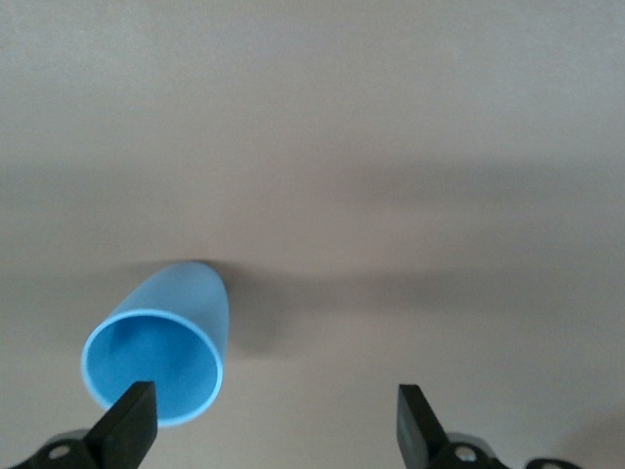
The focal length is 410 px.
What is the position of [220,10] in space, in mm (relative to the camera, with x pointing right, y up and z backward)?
(-59, 144, -265)

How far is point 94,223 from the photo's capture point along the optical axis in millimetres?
307

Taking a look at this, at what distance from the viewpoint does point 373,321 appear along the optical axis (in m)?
0.339

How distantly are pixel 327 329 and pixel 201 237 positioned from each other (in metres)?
0.127

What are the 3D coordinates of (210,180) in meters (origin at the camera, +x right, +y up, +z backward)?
(-0.074, 0.039, -0.299)

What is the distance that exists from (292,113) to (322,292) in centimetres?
14.0

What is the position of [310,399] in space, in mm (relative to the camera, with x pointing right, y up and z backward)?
(-1, -147, -363)

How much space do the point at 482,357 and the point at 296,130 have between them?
248 millimetres

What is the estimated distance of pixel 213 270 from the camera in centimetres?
31.9

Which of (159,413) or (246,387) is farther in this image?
(246,387)

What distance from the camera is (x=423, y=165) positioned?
300 millimetres

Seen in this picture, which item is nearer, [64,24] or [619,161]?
[64,24]

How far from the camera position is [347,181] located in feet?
0.991

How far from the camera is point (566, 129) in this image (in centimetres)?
29.4

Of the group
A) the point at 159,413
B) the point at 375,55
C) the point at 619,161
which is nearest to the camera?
the point at 159,413

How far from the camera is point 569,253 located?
1.066 feet

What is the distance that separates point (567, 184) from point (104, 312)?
0.374 metres

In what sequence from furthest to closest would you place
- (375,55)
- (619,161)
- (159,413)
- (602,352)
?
1. (602,352)
2. (619,161)
3. (375,55)
4. (159,413)

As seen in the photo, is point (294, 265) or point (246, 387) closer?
point (294, 265)

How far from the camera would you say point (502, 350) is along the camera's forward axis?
352mm

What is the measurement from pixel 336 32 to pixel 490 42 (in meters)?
0.103

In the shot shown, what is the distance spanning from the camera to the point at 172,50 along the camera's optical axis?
271 millimetres

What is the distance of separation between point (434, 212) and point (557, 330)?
156mm
